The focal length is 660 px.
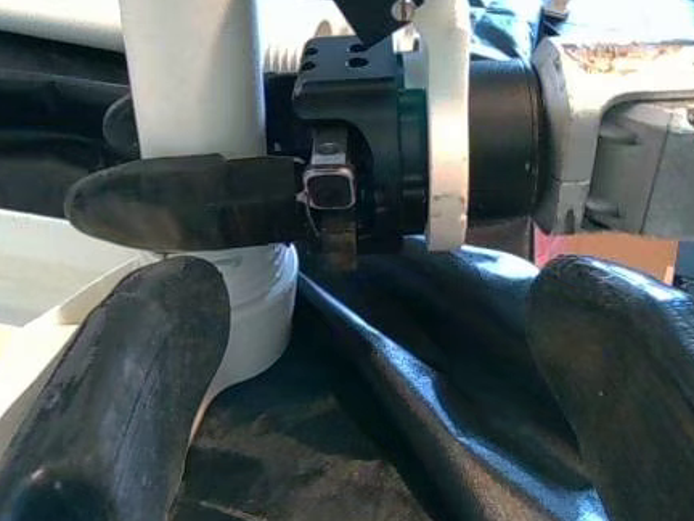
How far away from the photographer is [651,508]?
72 millimetres

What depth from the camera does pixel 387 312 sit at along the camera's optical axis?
231mm

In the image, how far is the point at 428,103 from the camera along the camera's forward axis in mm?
166

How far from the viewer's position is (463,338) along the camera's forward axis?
21.5 centimetres

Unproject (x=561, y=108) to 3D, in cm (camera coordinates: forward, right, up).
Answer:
(17.1, 5.6, 4.0)

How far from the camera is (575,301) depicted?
90 mm

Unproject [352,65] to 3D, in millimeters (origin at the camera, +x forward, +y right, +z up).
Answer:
(175, 1, 53)

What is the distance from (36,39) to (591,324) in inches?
16.79

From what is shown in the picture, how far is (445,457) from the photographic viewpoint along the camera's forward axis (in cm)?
18.2

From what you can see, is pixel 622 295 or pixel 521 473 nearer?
pixel 622 295

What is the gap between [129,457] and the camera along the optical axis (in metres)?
0.064

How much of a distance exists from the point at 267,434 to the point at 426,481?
4.8 cm

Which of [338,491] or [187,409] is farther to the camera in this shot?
[338,491]

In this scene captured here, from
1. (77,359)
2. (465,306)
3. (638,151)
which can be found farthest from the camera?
(465,306)

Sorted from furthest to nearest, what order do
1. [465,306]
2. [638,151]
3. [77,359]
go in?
[465,306] → [638,151] → [77,359]

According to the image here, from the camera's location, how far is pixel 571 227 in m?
0.189

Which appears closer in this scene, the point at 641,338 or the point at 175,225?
the point at 641,338

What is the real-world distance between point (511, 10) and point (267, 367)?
37.8 centimetres

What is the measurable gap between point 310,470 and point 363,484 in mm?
16

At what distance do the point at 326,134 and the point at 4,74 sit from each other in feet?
0.728

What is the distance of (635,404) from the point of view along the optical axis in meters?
0.075

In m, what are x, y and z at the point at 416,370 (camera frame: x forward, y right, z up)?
(0.203, 0.021, -0.034)

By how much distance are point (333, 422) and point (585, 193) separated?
99 mm
